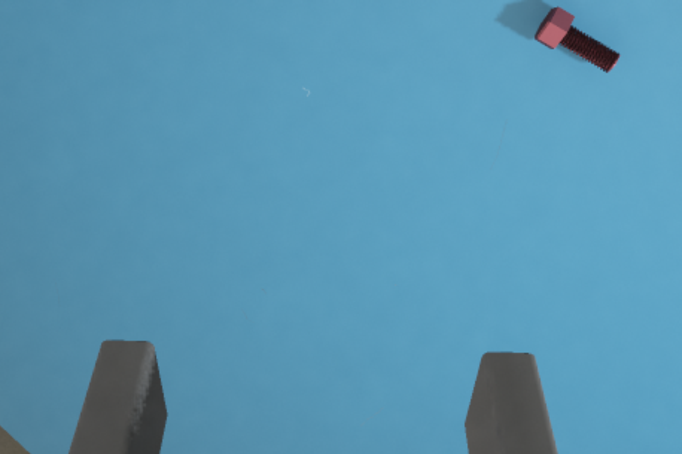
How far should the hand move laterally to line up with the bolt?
Right 8.7 centimetres.
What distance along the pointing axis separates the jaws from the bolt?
18.6 centimetres.
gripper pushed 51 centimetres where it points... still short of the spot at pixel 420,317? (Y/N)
N.
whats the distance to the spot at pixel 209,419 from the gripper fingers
43.7 centimetres.
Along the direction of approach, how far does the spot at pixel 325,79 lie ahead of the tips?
22.3 centimetres.
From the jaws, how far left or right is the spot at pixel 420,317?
Right 4.9 centimetres.
